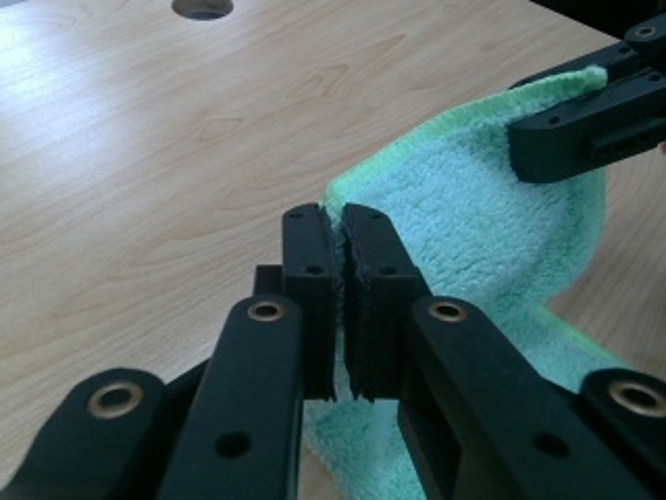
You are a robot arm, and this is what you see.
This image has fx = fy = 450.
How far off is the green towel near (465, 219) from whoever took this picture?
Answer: 131mm
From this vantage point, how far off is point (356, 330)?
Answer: 85mm
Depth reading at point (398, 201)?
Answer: 119mm
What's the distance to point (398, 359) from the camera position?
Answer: 83mm
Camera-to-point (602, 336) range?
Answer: 218mm
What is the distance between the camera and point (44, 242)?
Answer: 205mm
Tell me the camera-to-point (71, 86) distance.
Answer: 277mm
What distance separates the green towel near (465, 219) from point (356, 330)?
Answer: 61mm
